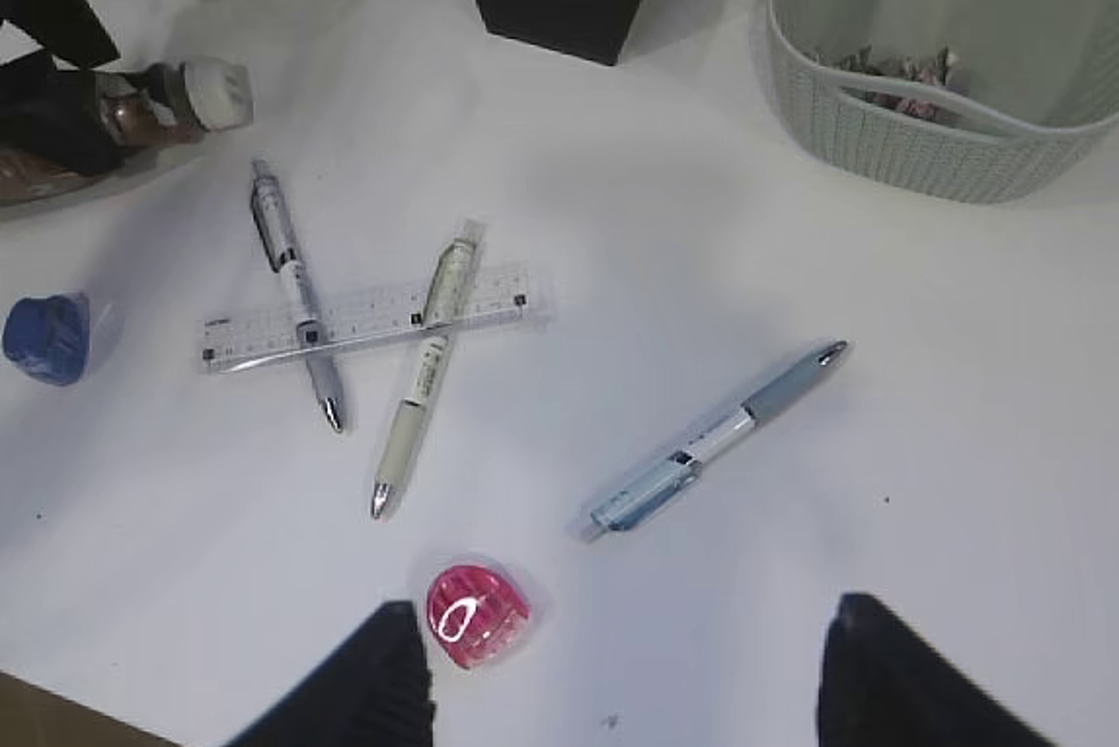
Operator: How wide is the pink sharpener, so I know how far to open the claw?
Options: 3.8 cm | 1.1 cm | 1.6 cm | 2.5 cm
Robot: 3.8 cm
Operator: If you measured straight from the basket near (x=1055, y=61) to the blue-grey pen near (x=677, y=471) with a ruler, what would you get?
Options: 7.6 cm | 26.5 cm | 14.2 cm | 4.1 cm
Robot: 26.5 cm
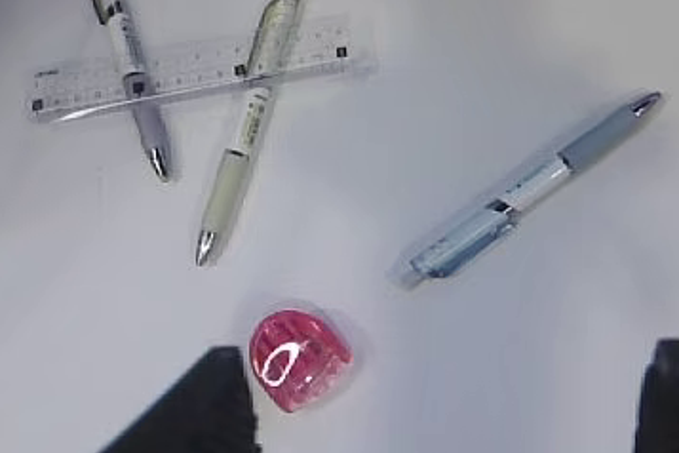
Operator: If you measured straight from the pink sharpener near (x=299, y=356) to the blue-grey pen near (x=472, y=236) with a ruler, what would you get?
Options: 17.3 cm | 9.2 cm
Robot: 9.2 cm
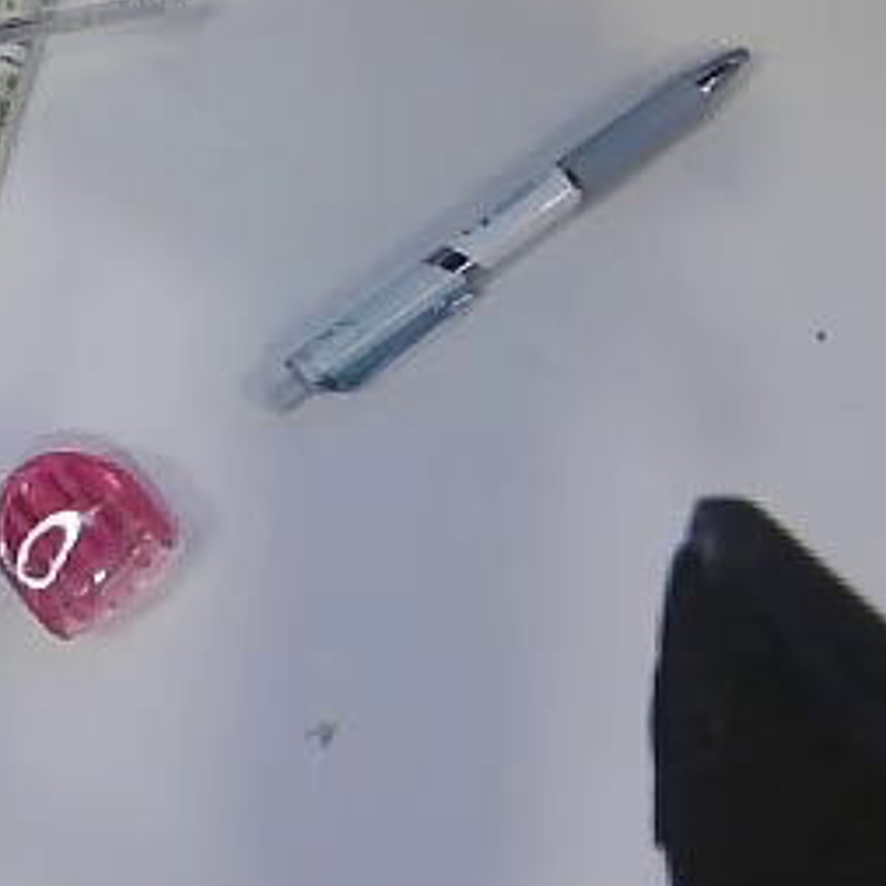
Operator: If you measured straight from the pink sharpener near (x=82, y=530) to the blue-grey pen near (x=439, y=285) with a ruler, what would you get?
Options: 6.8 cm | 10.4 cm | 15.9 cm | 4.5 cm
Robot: 10.4 cm
